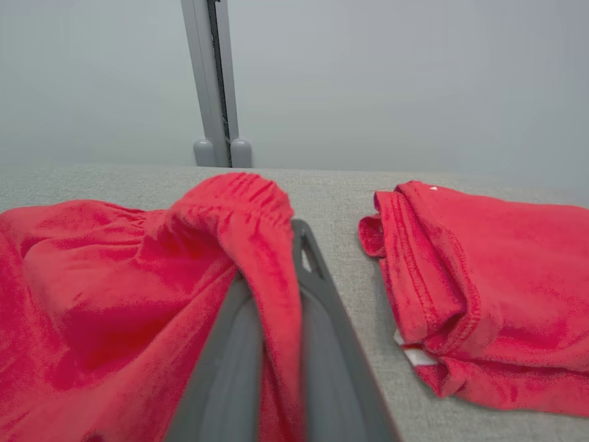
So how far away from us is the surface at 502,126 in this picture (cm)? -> 55.9 centimetres
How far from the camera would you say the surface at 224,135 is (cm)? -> 60.5 centimetres
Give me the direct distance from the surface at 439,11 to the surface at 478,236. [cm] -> 39.6 centimetres
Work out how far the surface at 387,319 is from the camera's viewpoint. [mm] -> 199 millimetres
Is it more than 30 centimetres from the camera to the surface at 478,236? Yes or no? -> No
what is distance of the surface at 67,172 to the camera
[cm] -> 32.3 centimetres
